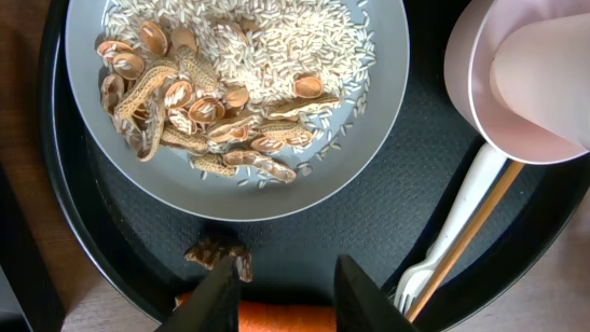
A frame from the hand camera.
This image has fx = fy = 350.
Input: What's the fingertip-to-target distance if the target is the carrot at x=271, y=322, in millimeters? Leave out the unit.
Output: 183
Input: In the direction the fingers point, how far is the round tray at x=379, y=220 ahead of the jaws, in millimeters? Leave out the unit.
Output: 140
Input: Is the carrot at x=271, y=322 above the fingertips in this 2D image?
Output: no
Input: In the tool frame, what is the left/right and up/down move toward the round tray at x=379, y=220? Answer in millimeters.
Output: right 67, down 90
